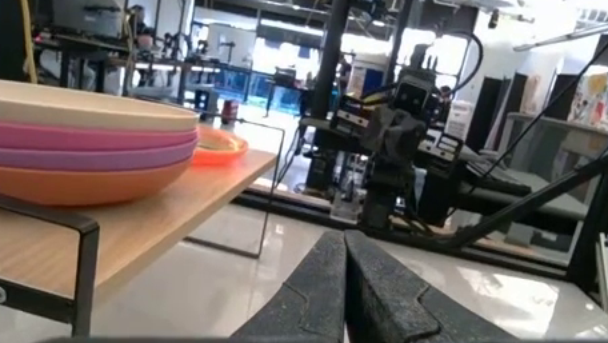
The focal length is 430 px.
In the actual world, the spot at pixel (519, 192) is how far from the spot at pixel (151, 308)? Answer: approx. 963 millimetres
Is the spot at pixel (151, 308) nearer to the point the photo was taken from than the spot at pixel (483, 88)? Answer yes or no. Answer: yes
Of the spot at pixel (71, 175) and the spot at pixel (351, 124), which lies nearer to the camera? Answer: the spot at pixel (71, 175)
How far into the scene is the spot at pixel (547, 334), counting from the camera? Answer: approx. 543 millimetres
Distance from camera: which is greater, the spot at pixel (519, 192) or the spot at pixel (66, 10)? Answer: the spot at pixel (66, 10)
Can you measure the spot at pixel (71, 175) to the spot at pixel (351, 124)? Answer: approx. 937 millimetres
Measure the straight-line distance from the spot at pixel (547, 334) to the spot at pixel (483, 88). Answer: approx. 5146 millimetres
